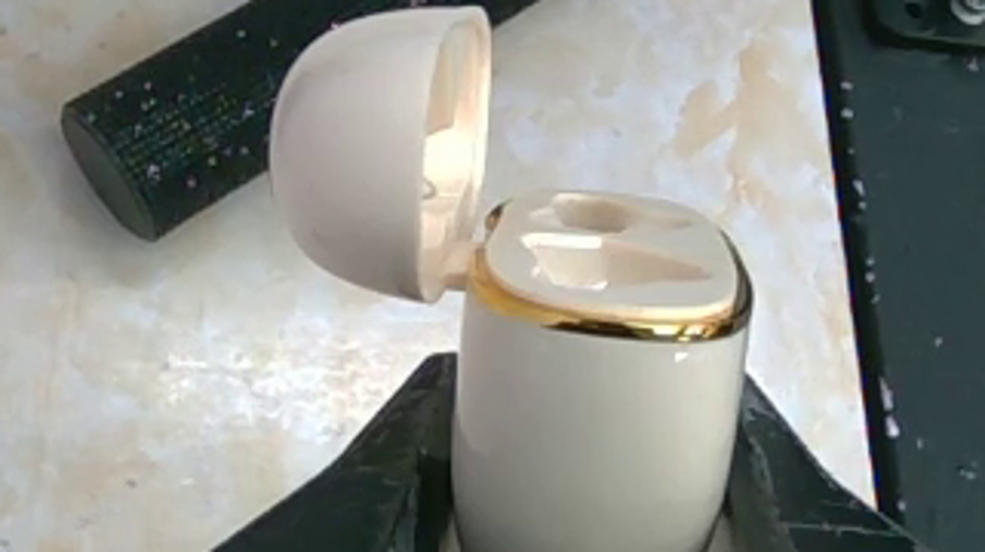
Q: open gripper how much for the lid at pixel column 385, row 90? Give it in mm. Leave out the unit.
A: 20
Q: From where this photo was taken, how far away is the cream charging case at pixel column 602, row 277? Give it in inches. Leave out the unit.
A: 4
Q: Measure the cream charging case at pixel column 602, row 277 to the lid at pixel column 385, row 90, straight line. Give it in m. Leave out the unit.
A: 0.03
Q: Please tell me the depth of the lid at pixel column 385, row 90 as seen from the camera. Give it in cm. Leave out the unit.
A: 12
